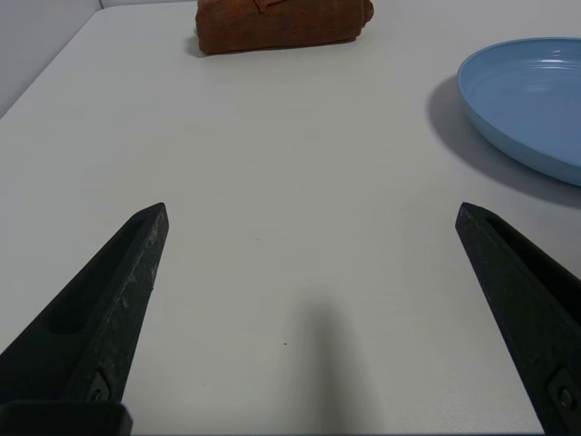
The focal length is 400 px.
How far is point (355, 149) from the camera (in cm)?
28.7
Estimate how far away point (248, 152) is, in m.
0.291
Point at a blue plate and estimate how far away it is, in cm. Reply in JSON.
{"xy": [567, 97], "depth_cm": 31.8}
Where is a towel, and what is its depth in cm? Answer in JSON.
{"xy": [240, 25], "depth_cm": 39.1}
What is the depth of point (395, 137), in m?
0.295
